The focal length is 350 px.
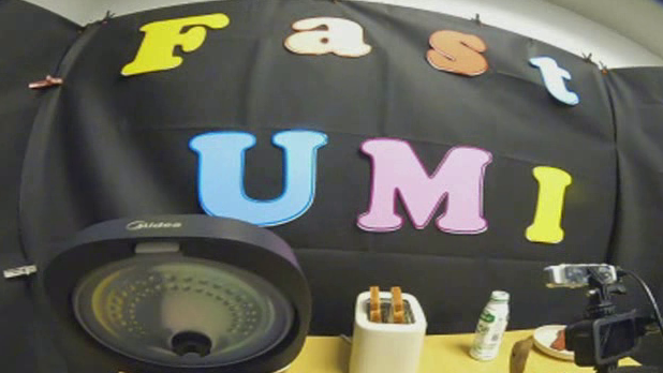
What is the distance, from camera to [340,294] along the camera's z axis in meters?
0.85

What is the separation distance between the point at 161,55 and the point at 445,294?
108.1 cm

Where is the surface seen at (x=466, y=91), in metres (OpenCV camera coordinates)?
(0.363, -0.319, 0.872)

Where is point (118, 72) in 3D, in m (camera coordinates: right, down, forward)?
(-0.586, -0.419, 0.799)

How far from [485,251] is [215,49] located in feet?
3.12

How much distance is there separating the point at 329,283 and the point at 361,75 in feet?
2.04

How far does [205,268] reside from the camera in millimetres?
245

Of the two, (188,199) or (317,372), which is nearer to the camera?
(317,372)

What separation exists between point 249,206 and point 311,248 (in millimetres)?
197

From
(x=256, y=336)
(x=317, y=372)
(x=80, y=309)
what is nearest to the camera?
(x=80, y=309)

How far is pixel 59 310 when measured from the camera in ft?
0.71

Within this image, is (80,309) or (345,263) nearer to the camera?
(80,309)

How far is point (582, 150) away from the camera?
0.86 meters

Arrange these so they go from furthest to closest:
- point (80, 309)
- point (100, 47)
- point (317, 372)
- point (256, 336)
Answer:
point (100, 47), point (317, 372), point (256, 336), point (80, 309)

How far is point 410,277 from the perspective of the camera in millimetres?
843

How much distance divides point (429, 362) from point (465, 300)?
0.891ft

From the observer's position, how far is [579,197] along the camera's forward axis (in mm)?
860

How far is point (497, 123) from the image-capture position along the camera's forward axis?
87.0 centimetres

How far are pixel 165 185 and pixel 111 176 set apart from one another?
0.559 ft

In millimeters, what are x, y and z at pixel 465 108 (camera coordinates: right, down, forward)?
(356, -259, 871)

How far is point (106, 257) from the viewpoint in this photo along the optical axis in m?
0.20

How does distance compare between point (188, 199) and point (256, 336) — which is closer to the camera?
point (256, 336)

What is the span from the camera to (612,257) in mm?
863
